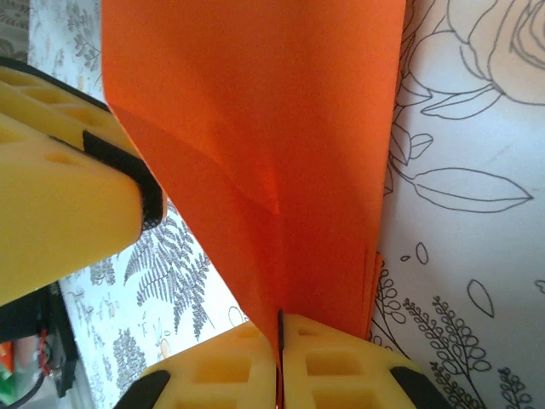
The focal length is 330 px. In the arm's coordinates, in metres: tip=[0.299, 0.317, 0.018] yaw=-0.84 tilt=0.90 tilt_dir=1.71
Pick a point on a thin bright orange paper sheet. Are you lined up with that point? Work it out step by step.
Thin bright orange paper sheet: pixel (254, 104)
Where the gripper would land, going straight down: (295, 324)
Gap right in the image: about 0.002 m
Gap up in the image: about 0.061 m
Image right, in the arm's axes = (cos(yaw), sin(yaw)) = (cos(-0.84), sin(-0.84)) = (0.667, -0.745)
Image up, in the arm's axes = (-sin(yaw), cos(yaw)) = (0.745, 0.667)
Move = gap right * image right + gap up * image up = 0.002 * (0.667, -0.745) + 0.061 * (0.745, 0.667) = (0.047, 0.039) m
New position = tip + move = (0.299, 0.317) + (0.047, 0.039) = (0.346, 0.356) m
Length of the move = sqrt(0.047^2 + 0.039^2) = 0.061 m
Lined up (within 0.02 m)? 0.061 >= 0.02, so no
